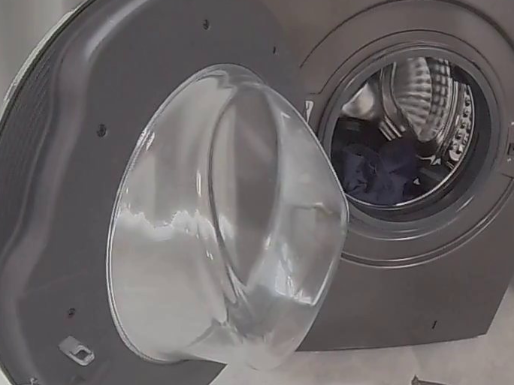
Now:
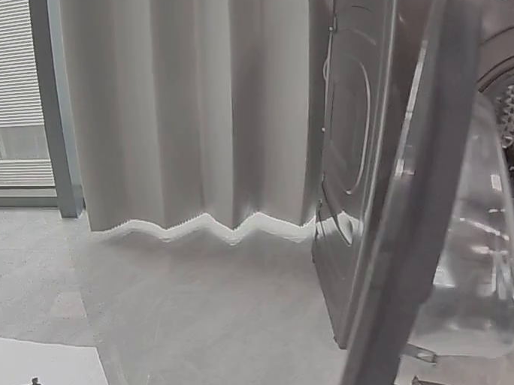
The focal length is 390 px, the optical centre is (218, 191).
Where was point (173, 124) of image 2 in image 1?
hidden
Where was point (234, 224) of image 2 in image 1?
[160, 221]
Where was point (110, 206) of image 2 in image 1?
hidden
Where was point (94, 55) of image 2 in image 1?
[17, 61]
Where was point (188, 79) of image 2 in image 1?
hidden
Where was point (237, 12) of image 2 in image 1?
hidden
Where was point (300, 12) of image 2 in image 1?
hidden
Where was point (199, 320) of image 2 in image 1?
hidden
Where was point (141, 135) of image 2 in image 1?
hidden
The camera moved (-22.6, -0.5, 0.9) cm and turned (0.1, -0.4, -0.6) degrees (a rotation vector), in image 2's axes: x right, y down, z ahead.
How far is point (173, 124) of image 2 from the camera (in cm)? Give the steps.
In image 1: hidden, so can't triangulate
Depth ≈ 110.0 cm
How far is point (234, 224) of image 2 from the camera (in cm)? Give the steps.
In image 1: (160, 221)
Lens distortion: small
Without the rotation = (160, 221) rotated by (-0.1, 0.4, 0.6) degrees = (162, 221)
Shift in x = 162 - 234 = -72 px
Pixels from centre = 162 - 218 = -56 px
Depth = (focal length · move right - pixels from centre · move ahead) / shift = (390 · (-22.6) - (-56) · 0.9) / (-72) = (-8814 - (-50.4)) / (-72) = -8763.6 / (-72) = 121.7 cm
